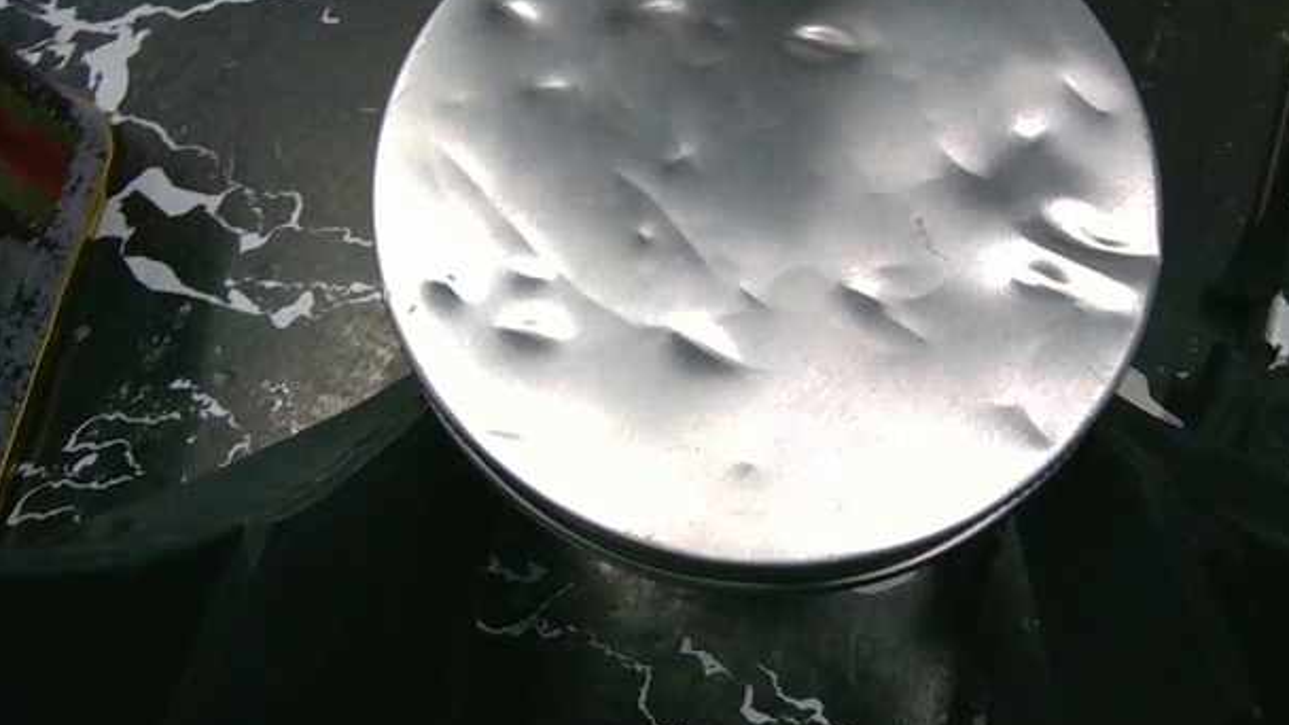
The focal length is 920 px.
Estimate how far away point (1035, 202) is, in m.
0.089
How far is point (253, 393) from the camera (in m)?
0.155
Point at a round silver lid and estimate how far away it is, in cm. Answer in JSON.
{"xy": [768, 174], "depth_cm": 9.0}
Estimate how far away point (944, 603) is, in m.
0.074
